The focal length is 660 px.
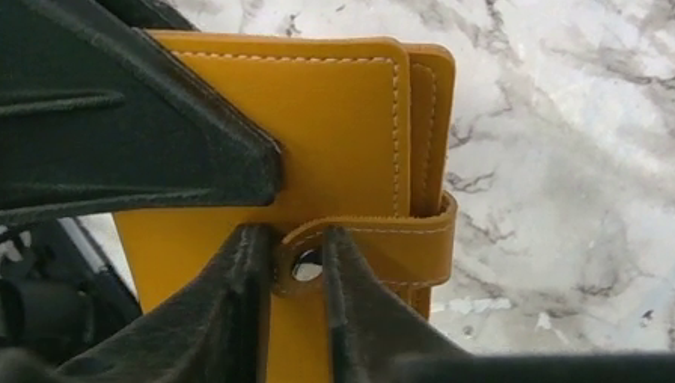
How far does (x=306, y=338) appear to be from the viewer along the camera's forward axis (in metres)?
0.15

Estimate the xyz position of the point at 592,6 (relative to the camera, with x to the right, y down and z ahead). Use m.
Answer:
(0.128, -0.093, 0.327)

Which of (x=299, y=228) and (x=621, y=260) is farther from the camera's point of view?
(x=621, y=260)

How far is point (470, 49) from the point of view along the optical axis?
356mm

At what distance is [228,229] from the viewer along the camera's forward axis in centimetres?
14.9

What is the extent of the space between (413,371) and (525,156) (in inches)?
12.43

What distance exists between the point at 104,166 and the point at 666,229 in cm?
25.5

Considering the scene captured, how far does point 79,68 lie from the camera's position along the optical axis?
0.13 meters

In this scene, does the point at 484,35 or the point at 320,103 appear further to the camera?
the point at 484,35

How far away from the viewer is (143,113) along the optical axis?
13.3 centimetres

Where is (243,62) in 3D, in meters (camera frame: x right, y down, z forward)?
(-0.019, -0.026, 0.130)

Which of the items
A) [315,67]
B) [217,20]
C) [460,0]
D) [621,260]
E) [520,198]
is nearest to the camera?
[315,67]

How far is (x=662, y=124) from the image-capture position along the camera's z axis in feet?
1.00

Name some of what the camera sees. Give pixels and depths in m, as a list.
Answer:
- strap [416,246]: 0.144 m

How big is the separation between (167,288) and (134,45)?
0.199 feet

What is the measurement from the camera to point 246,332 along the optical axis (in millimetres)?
99

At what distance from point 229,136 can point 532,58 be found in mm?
248

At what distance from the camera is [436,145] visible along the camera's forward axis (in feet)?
0.46
